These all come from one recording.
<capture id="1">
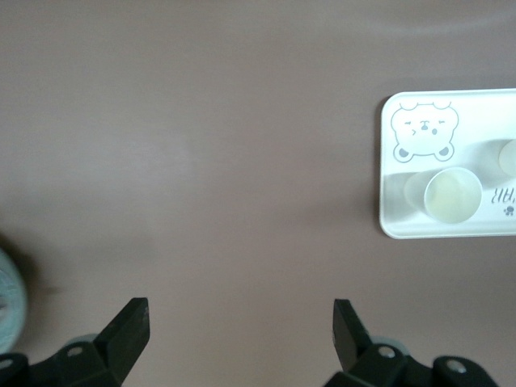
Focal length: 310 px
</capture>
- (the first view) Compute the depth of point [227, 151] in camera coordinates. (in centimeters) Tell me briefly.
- About 48.4 centimetres.
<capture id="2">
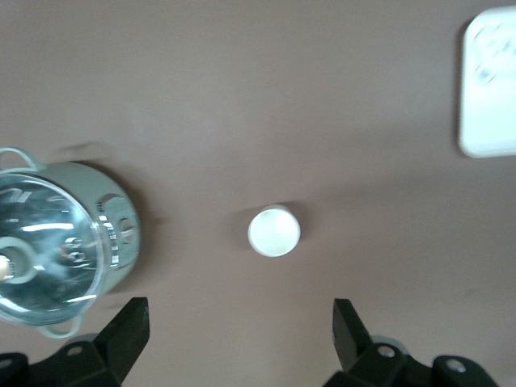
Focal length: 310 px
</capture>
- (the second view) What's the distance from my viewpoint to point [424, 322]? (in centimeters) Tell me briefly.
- Roughly 58.7 centimetres from the viewpoint.
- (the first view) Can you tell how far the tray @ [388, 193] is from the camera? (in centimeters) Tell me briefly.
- About 48.5 centimetres from the camera.
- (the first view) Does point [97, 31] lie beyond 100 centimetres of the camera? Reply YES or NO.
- NO
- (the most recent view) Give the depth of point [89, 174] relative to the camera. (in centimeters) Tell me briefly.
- Around 52.2 centimetres.
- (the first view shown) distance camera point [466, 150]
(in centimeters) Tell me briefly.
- Maybe 47.7 centimetres.
